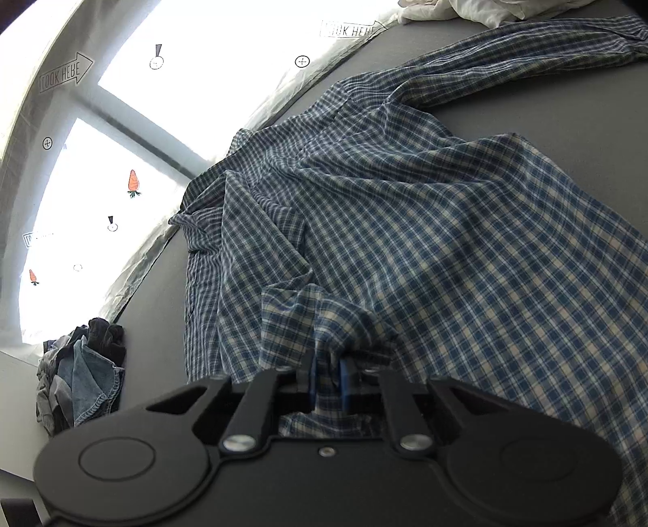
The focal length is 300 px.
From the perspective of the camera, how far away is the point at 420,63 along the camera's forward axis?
0.312 metres

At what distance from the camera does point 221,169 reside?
1.599ft

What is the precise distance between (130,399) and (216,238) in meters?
0.372

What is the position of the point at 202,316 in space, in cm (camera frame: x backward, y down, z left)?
(-32.1, 4.2, 14.5)

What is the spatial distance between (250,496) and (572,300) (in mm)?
168

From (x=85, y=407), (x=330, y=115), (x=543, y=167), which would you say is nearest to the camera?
(x=543, y=167)

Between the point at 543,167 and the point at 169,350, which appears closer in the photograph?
the point at 543,167

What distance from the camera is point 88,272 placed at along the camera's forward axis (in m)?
0.651

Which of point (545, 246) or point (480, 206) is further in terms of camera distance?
point (480, 206)

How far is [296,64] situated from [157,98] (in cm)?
29.0

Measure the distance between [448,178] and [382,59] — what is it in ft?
1.126

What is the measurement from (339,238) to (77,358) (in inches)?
26.73

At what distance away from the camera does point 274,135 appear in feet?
1.508

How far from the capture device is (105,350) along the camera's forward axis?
53.8 cm

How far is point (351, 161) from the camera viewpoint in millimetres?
274

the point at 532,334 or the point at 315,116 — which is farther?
the point at 315,116

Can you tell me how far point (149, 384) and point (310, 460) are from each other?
1.586ft

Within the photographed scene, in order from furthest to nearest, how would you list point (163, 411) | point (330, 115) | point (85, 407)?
point (85, 407)
point (330, 115)
point (163, 411)

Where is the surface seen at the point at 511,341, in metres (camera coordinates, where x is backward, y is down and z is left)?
(-0.138, 0.033, -0.097)

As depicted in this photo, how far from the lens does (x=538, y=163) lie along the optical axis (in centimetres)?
14.4

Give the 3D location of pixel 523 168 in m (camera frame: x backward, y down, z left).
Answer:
(-0.165, -0.077, -0.133)

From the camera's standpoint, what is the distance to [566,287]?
0.128 m

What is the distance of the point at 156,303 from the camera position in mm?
531
